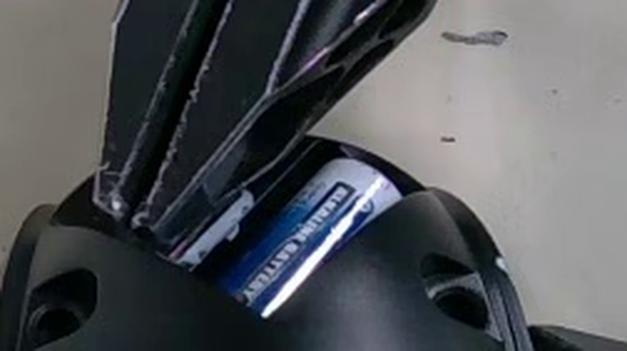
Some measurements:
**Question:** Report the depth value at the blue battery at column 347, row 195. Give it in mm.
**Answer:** 97 mm.

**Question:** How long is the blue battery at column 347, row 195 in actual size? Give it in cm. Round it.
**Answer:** 2 cm.

